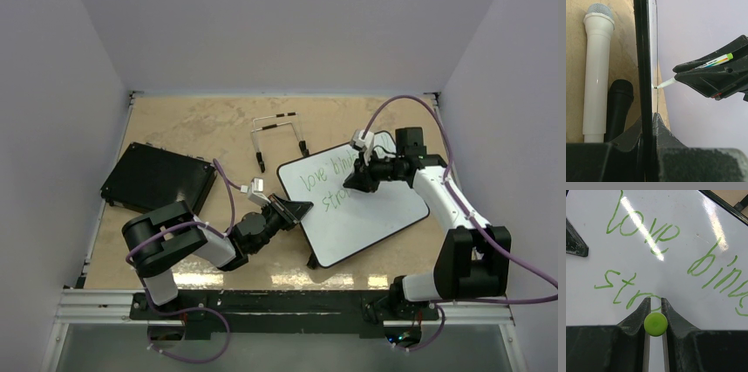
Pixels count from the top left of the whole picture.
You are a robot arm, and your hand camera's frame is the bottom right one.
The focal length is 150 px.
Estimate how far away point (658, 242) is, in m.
0.165
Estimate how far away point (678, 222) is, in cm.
15.6
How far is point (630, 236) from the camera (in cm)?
17.1
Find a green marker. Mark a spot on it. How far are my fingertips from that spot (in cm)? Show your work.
Where the fingertips would meet: pixel (656, 301), depth ≈ 14.9 cm
Green marker: pixel (655, 324), depth ≈ 8.3 cm
Forward = object depth - fingertip depth = 8.3 - 14.9 = -6.6 cm
Right of the fingertips ≈ 0.0 cm
Down from the fingertips ≈ 0.5 cm
Distance = √(forward² + right² + down²) = √((-6.6)² + 0.0² + 0.5²) = 6.6 cm
